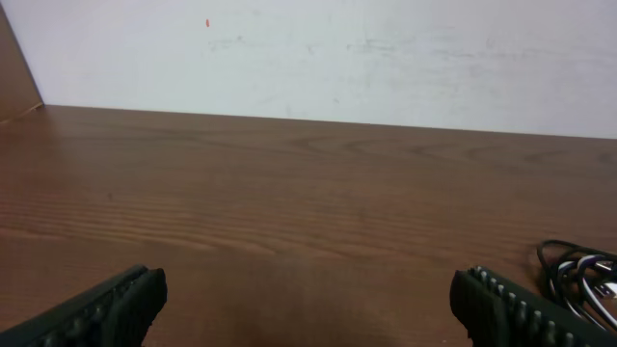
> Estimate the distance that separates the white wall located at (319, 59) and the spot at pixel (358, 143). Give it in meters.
0.164 m
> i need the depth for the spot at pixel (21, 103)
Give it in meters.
0.575 m
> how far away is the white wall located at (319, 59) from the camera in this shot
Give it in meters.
0.553 m
